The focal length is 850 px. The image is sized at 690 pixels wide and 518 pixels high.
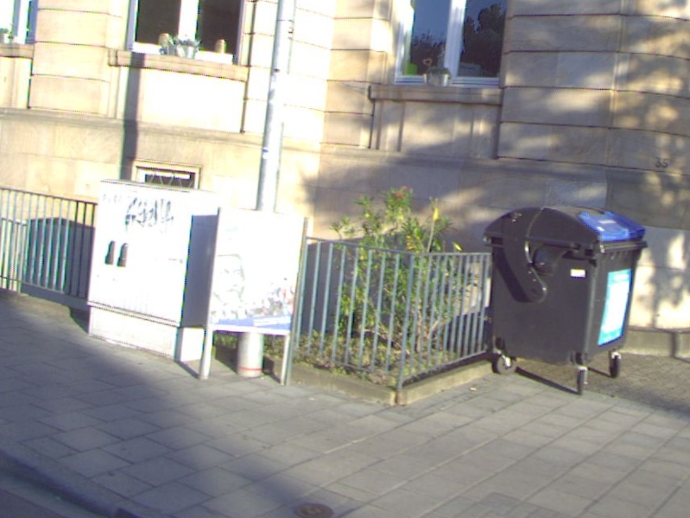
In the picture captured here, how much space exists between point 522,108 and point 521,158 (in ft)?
1.82

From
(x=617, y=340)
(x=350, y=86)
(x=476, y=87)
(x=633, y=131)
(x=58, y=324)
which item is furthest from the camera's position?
(x=350, y=86)

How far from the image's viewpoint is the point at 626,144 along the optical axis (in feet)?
29.4

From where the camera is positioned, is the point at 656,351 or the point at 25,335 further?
the point at 656,351

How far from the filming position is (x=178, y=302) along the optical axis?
23.1 feet

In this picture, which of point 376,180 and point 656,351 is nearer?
point 656,351

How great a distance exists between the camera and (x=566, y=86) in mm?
9291

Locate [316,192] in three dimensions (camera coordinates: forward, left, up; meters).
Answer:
(11.28, 0.35, 0.85)

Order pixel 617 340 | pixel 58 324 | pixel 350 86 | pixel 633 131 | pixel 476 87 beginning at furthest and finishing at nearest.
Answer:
1. pixel 350 86
2. pixel 476 87
3. pixel 633 131
4. pixel 58 324
5. pixel 617 340

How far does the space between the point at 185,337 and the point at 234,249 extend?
1.02 metres

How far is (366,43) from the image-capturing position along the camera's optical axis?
1094cm

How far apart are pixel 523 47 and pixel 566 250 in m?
3.65

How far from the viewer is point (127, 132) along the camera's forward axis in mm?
10746

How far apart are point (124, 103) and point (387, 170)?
3.36 meters

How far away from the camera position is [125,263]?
24.2 ft

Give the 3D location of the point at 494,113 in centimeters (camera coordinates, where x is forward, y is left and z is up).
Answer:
(991, -178, 165)

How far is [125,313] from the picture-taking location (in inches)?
291

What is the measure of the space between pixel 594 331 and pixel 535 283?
2.02ft

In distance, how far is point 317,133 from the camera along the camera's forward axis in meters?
11.3

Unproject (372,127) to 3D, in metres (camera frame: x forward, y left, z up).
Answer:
(10.97, -0.37, 1.64)

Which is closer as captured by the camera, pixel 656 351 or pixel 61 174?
pixel 656 351

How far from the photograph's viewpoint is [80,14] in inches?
426

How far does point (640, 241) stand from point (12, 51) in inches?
323
